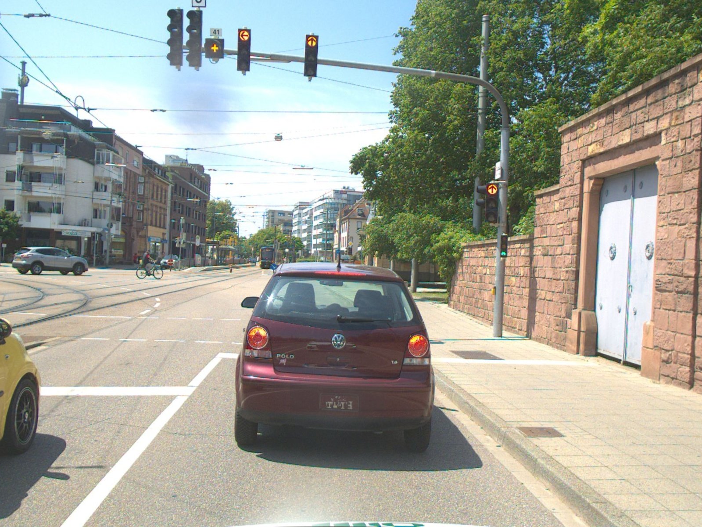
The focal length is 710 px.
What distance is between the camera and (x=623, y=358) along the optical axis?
37.2 ft

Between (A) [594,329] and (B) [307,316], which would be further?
(A) [594,329]

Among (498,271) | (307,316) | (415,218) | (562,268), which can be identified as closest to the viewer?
(307,316)

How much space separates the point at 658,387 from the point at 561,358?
9.17ft

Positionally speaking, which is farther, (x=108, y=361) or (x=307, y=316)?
(x=108, y=361)

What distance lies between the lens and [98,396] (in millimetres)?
7357

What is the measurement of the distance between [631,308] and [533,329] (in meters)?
3.93

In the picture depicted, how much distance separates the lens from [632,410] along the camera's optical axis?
7.15 meters

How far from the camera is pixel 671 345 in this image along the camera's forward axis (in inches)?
362

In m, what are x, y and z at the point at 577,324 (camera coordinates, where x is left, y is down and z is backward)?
(-3.90, 1.00, -12.35)

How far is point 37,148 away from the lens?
72282 millimetres

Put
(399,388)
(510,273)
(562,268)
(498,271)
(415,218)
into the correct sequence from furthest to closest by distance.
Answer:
1. (415,218)
2. (510,273)
3. (498,271)
4. (562,268)
5. (399,388)

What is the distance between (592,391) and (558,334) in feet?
16.6

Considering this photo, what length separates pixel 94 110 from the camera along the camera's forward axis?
20297 mm

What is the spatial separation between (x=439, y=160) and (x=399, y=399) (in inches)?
946

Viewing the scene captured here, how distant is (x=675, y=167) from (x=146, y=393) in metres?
7.09

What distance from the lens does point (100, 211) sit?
245 ft

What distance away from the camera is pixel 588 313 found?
12173 mm

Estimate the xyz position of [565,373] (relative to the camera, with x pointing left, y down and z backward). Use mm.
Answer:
(-2923, 1424, -9771)

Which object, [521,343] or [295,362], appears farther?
[521,343]

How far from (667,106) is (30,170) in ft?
230

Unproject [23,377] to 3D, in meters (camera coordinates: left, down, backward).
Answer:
(2.45, 0.81, -5.23)

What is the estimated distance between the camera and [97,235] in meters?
69.1
